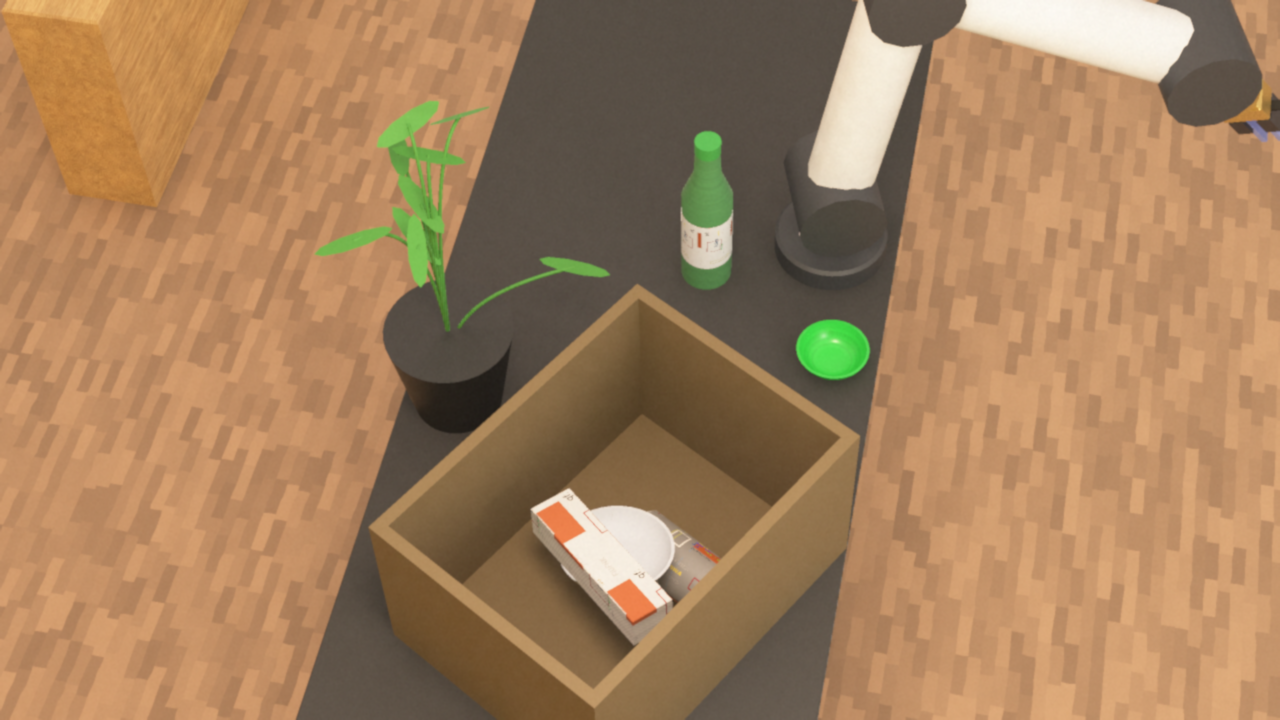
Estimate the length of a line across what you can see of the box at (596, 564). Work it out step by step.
Physical size ≈ 5.7 cm
Edge pixels: (578, 581), (620, 544)
Size in the image = √((620 − 578)² + (581 − 544)²) = 56 px
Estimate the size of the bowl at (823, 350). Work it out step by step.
Physical size ≈ 8.2 cm
Edge pixels: (797, 350), (868, 350)
Size in the image = 868 − 797 = 71 px
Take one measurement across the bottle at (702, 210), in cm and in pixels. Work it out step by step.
Physical size ≈ 5.9 cm
Edge pixels: (681, 210), (732, 210)
Size in the image = 732 − 681 = 51 px
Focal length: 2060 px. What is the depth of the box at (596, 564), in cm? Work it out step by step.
Depth = focal length × physical size / size in the image = 2060 × 5.7 / 56 = 209.7 cm
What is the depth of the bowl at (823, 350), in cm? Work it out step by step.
Depth = focal length × physical size / size in the image = 2060 × 8.2 / 71 = 237.9 cm
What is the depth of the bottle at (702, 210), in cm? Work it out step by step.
Depth = focal length × physical size / size in the image = 2060 × 5.9 / 51 = 238.3 cm
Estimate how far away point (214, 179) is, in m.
3.479
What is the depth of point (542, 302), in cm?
246.3
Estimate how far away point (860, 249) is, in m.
2.422
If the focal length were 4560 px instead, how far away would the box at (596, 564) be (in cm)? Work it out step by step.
Depth = focal length × physical size / size in the image = 4560 × 5.7 / 56 = 464.1 cm
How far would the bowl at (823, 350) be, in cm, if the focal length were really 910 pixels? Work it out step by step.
Depth = focal length × physical size / size in the image = 910 × 8.2 / 71 = 105.1 cm
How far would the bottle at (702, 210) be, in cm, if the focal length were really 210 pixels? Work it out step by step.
Depth = focal length × physical size / size in the image = 210 × 5.9 / 51 = 24.3 cm
